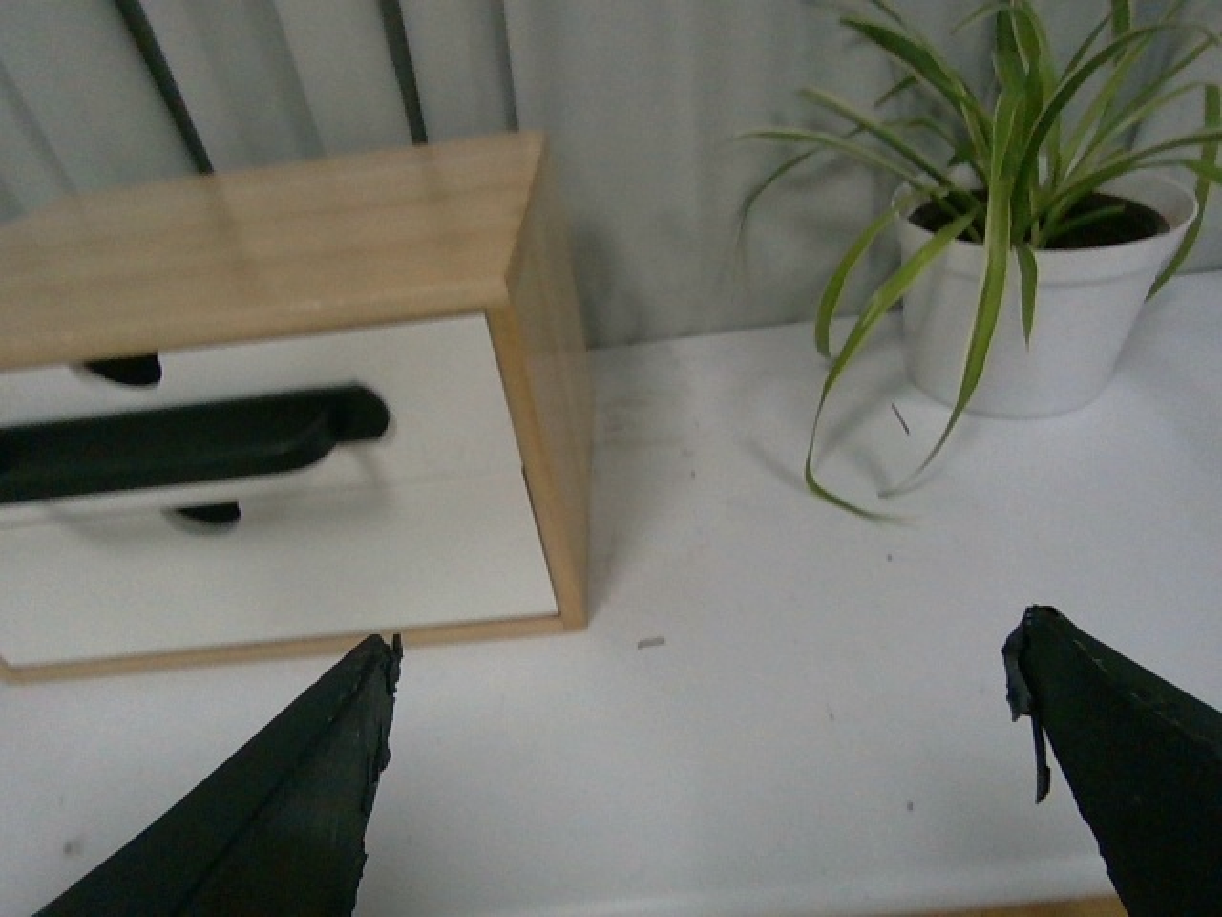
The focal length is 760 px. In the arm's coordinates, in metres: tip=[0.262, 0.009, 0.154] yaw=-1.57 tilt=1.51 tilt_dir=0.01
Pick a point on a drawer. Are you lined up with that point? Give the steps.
Drawer: pixel (442, 373)
Spot straight below the gripper: below the picture
Error right in the picture ≈ -0.089 m
Error up in the picture ≈ 0.215 m
Picture right, in the arm's axes = (cos(yaw), sin(yaw)) = (cos(-1.57), sin(-1.57)) = (0.001, -1.000)
Picture up, in the arm's axes = (-sin(yaw), cos(yaw)) = (1.000, 0.001)
Move = error right · picture right + error up · picture up = -0.089 · (0.001, -1.000) + 0.215 · (1.000, 0.001) = (0.215, 0.089) m
Target = tip + move = (0.262, 0.009) + (0.215, 0.089) = (0.477, 0.098) m
Distance to move = √(0.215² + 0.089²) = 0.233 m
Lined up (within 0.02 m)? 0.233 ≥ 0.02, so no
